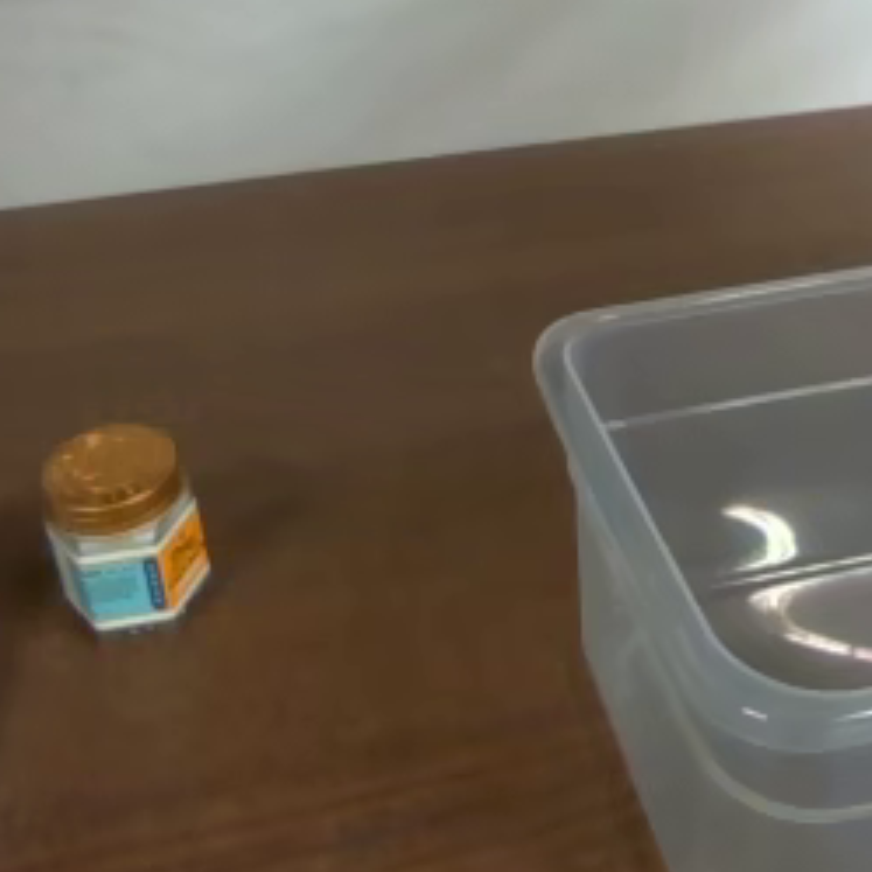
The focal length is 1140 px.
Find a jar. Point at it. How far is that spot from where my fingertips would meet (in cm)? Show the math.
Where the fingertips would meet: at (423, 688), depth ≈ 9.5 cm
Jar: at (124, 527), depth ≈ 31.8 cm
Ahead = object depth − fingertip depth = 31.8 − 9.5 = 22.3 cm
Right of the fingertips ≈ -8.6 cm
Down from the fingertips ≈ 3.4 cm
Total distance = √(ahead² + right² + down²) = √(22.3² + (-8.6)² + 3.4²) = 24.1 cm
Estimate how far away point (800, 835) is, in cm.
21.2
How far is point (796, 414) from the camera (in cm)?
30.8
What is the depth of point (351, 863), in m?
0.27
